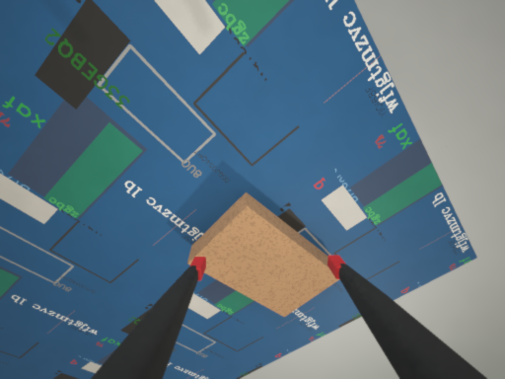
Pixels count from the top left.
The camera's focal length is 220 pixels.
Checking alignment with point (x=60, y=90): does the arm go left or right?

left

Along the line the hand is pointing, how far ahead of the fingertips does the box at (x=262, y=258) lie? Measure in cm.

9.3

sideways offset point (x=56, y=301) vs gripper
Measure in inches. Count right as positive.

-11.1

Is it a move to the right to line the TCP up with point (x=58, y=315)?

No.

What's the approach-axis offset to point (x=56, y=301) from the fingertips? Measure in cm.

13.4

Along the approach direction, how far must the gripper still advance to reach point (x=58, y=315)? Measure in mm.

142

